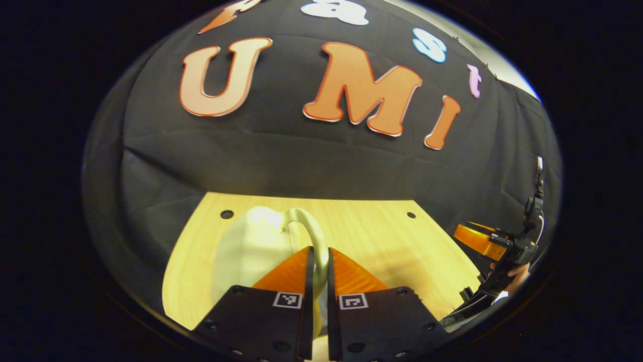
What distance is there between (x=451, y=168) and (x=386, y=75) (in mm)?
643

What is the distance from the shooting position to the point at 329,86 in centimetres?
40.2

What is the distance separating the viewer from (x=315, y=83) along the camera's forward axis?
0.397 metres

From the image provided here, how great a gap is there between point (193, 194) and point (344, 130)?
29.52 inches

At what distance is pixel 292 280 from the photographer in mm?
87

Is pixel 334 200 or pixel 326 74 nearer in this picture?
pixel 326 74

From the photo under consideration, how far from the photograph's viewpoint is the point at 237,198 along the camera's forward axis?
2.204ft

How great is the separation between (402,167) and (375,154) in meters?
0.190

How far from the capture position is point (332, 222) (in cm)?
64.8

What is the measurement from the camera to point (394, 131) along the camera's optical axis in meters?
0.553

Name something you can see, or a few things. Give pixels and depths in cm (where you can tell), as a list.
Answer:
- wooden table (382,236): 60.0 cm
- small pale-yellow suitcase (246,252)

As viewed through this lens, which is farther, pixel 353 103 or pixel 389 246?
pixel 389 246

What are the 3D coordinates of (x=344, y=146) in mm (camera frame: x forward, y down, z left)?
(567, -154, -86)

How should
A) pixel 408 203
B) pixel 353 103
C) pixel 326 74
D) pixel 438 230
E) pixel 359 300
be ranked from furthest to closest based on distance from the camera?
pixel 408 203
pixel 438 230
pixel 353 103
pixel 326 74
pixel 359 300

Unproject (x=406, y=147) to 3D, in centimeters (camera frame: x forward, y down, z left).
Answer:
(61.9, -17.8, -37.2)

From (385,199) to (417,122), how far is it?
0.486 meters

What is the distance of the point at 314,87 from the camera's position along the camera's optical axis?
0.405 meters

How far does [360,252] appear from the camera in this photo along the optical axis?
51.2cm
